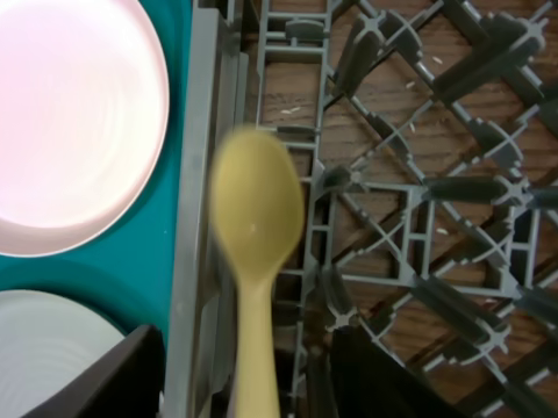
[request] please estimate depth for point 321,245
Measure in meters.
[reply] 0.215
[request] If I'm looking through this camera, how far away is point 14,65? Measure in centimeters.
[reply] 22.9
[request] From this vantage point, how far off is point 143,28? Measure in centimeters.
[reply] 21.3
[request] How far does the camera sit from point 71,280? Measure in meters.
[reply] 0.236
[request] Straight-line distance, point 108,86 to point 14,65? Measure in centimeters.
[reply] 6.8
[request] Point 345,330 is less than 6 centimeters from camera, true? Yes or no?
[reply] no
